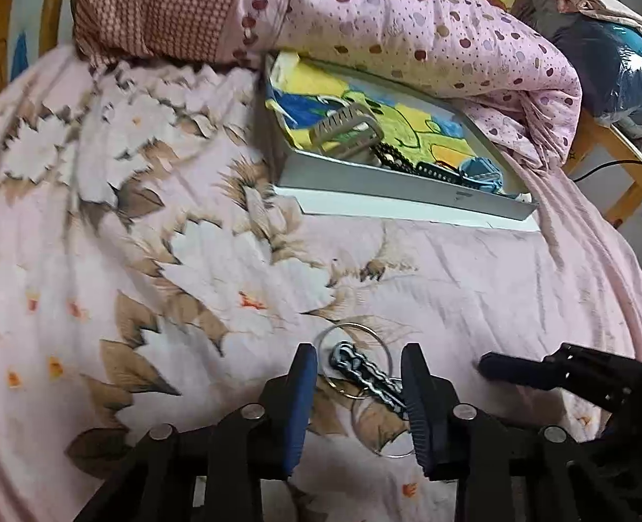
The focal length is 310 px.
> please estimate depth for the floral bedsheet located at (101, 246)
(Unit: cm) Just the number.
13.8
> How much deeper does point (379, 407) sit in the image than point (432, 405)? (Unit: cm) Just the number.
6.4
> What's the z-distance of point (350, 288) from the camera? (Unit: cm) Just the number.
19.1
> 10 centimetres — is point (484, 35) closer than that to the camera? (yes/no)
No
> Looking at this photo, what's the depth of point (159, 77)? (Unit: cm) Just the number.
29.2
